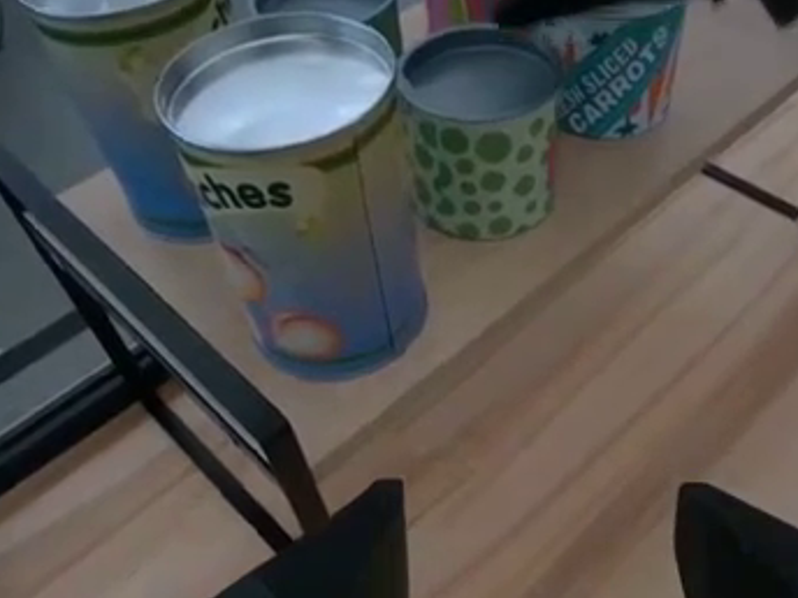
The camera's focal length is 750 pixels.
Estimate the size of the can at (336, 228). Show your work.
Real size ≈ 11.5 cm
Edge pixels: (250, 20), (391, 360)
Apparent size = sqrt((391 - 250)^2 + (360 - 20)^2) = 368 px
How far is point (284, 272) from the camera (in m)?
0.226
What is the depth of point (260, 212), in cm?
20.6
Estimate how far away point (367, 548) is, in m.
0.080
